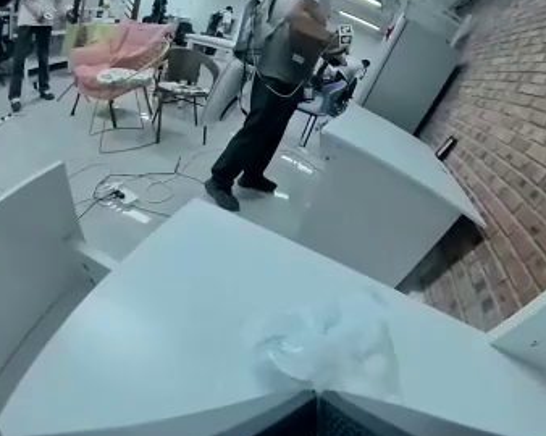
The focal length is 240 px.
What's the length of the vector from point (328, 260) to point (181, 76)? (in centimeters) About 234.8 centimeters apart.
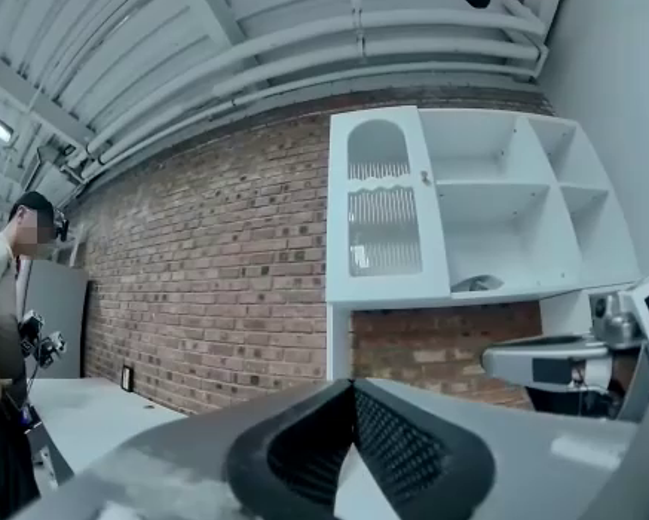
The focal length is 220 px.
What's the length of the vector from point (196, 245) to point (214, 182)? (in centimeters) About 39.6 centimeters apart.
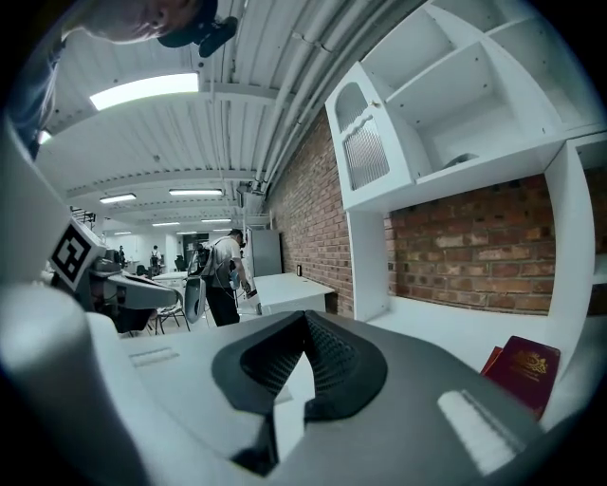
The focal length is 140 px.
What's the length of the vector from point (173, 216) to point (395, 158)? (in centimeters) About 585.6 centimeters apart.
